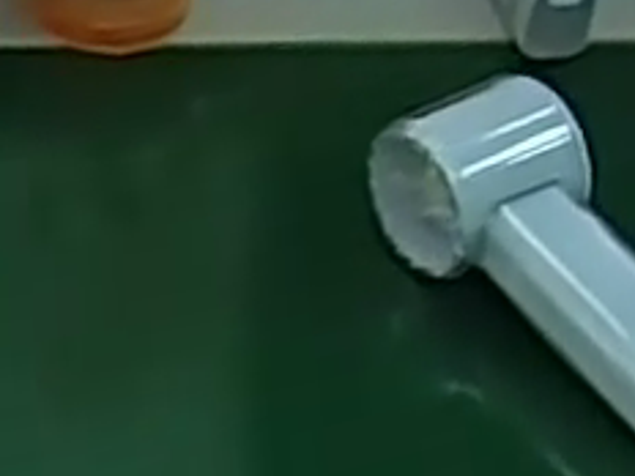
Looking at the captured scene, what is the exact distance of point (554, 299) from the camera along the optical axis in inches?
22.51

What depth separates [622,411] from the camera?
1.835 ft

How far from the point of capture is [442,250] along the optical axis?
0.61 meters

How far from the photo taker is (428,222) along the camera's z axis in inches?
23.83

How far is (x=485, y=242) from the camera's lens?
591mm

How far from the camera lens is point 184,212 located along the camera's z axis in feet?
2.54

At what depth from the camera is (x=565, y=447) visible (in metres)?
0.59

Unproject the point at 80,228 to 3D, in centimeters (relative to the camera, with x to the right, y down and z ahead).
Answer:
(-9.9, -0.4, 75.0)

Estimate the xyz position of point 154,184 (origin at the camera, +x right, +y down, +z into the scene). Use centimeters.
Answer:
(-6.9, -2.3, 76.0)

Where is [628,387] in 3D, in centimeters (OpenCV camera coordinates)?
(9.6, 4.6, 55.3)

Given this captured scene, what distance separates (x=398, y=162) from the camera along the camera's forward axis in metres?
0.61

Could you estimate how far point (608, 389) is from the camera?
1.840 feet
